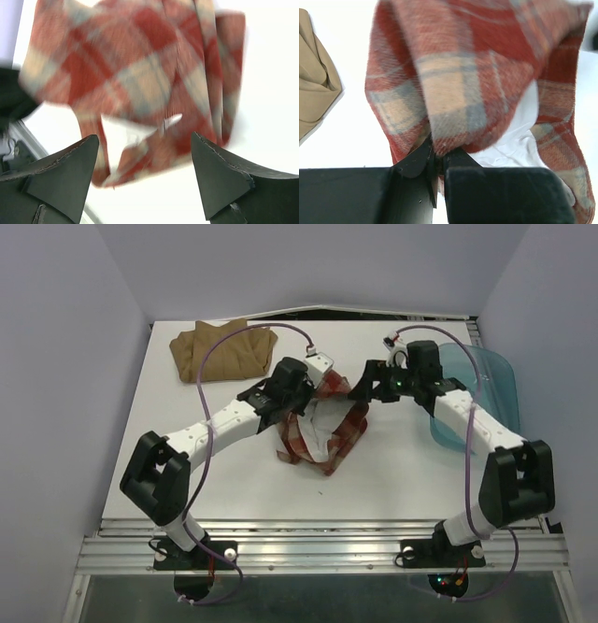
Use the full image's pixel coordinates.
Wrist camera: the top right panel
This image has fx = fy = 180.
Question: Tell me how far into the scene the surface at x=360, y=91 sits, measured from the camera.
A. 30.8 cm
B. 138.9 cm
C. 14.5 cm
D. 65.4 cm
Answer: A

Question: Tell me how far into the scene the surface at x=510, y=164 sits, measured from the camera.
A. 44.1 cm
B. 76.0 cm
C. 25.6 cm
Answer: C

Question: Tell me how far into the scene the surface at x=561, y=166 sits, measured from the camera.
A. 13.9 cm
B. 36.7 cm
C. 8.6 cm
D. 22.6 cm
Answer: D

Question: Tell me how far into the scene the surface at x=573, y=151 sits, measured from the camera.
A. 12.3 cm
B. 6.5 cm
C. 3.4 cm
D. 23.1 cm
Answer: D

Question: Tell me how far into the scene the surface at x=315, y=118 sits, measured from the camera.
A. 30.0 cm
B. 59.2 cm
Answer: A

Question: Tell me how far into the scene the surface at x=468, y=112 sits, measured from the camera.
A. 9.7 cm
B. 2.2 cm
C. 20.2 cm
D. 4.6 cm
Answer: A

